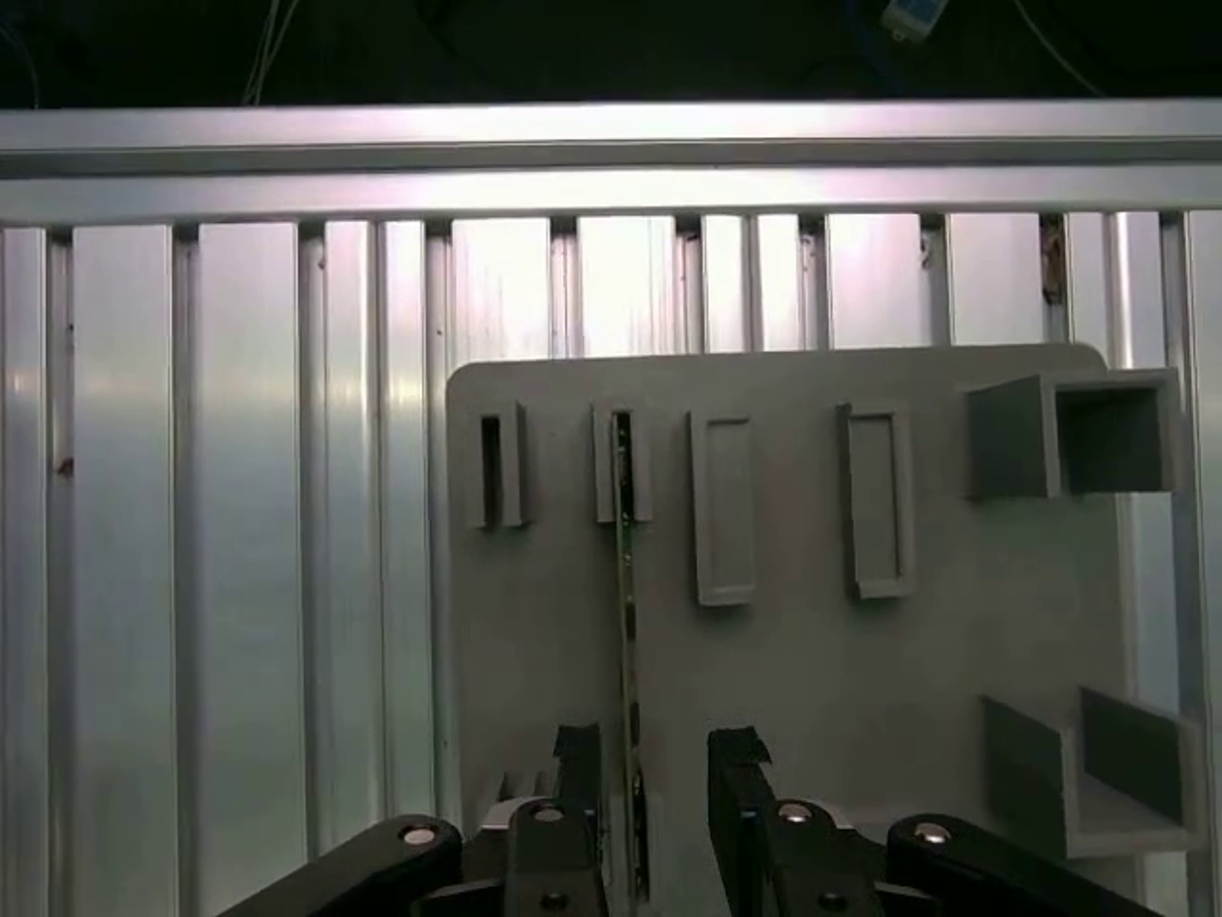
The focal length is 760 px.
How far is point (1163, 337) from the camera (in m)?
0.244
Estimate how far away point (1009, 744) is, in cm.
21.7
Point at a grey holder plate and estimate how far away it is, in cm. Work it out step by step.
Location: (833, 600)
Endpoints: (454, 643), (1121, 621)
Size in pixels = √((1121 − 454)² + (643 − 621)²) = 667 px
True size ≈ 20.7 cm
Depth = focal length × true size / size in pixels = 760 × 20.7 / 667 = 23.6 cm
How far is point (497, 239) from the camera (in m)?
0.239
